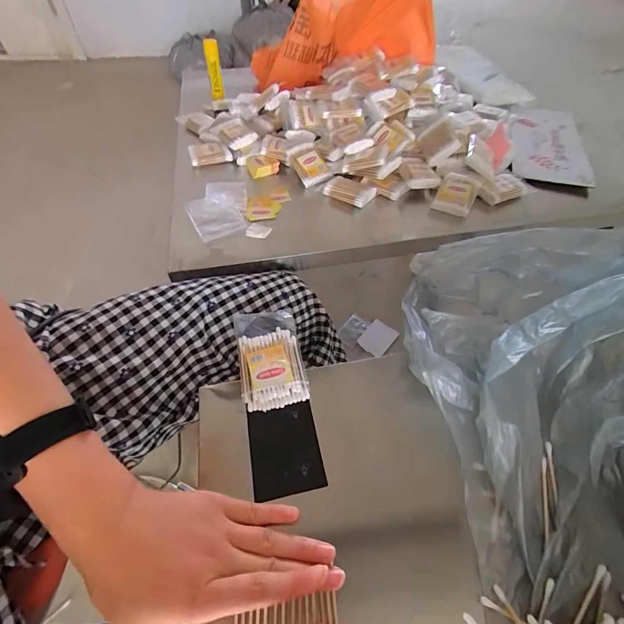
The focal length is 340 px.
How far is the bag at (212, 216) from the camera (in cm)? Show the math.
Edges: (185, 208), (246, 208)
True size: about 9.6 cm
Size in pixels = 246 - 185 = 61 px
Distance = focal length * true size / size in pixels = 340 * 9.6 / 61 = 53.5 cm
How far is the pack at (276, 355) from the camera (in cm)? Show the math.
Edges: (266, 312), (276, 409)
True size: about 10.1 cm
Size in pixels = sqrt((276 - 266)^2 + (409 - 312)^2) = 98 px
Distance = focal length * true size / size in pixels = 340 * 10.1 / 98 = 35.0 cm
